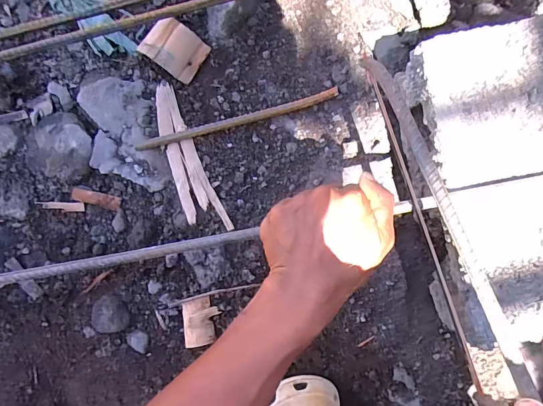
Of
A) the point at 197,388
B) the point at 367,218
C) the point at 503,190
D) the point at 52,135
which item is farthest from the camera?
the point at 52,135

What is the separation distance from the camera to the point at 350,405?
467 mm

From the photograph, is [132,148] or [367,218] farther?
[132,148]

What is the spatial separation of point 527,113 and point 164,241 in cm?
39.5

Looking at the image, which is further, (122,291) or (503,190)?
(122,291)

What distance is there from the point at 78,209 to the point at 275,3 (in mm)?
344

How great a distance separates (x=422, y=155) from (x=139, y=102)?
1.108 ft

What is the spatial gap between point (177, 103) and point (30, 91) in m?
0.176

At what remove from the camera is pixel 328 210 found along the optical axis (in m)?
0.311

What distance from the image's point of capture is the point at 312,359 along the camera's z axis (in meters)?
0.462

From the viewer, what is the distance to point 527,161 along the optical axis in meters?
0.344

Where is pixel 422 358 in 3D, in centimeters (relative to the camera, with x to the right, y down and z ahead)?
(18.0, 18.5, 46.5)

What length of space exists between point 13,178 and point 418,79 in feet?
1.506

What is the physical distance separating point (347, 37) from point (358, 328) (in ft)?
1.138

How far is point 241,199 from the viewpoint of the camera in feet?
1.530

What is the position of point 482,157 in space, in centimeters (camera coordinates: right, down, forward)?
(18.7, -4.1, 34.7)

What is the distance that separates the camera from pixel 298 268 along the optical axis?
0.314m

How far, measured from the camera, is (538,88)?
1.127 ft

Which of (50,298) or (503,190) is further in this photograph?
(50,298)

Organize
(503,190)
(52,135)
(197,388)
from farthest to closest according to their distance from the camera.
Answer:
(52,135)
(503,190)
(197,388)

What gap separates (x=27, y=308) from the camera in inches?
17.85

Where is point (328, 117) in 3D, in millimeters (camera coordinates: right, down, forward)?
(68, -102, 469)

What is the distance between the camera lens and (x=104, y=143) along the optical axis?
46.3cm
